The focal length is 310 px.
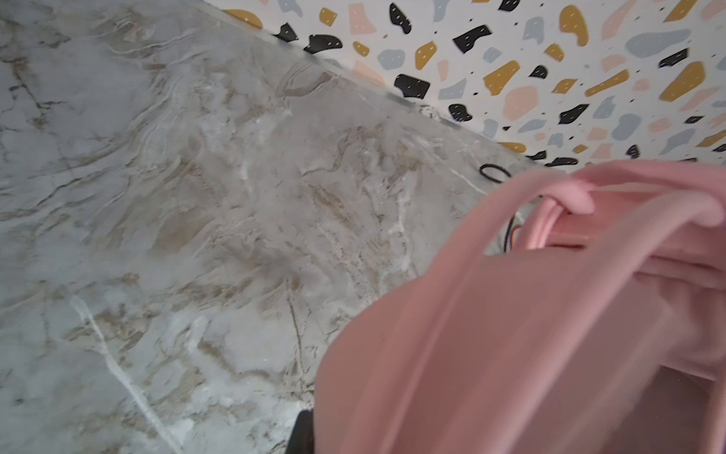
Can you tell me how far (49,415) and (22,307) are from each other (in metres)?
0.079

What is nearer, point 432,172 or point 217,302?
point 217,302

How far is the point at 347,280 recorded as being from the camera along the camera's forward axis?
1.158ft

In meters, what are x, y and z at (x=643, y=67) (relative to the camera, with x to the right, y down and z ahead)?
(0.383, -0.202, 0.495)

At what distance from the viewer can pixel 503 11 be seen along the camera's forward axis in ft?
1.418

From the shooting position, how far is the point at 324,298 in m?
0.332

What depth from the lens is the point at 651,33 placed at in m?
0.455

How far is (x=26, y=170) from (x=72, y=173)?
32 millimetres

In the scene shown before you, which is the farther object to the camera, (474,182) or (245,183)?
(474,182)

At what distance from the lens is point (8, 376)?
19.6 cm

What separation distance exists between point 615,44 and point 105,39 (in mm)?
615

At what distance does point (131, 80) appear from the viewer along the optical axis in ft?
1.028

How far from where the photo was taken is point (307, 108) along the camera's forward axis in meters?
0.411

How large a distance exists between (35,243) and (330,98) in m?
0.347

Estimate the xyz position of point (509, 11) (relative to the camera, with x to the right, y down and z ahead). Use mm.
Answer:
(178, -246, 432)

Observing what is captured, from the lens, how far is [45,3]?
0.983ft

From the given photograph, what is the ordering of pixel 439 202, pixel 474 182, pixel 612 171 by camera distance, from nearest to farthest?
pixel 612 171 < pixel 439 202 < pixel 474 182

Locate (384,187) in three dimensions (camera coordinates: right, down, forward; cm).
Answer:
(2.7, -4.6, 42.6)

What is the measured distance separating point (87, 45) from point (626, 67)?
669 millimetres

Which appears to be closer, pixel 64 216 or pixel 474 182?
pixel 64 216

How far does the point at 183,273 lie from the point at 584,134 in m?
0.663

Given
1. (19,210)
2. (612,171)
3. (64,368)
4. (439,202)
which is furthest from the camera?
(439,202)

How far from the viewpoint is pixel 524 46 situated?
1.541ft
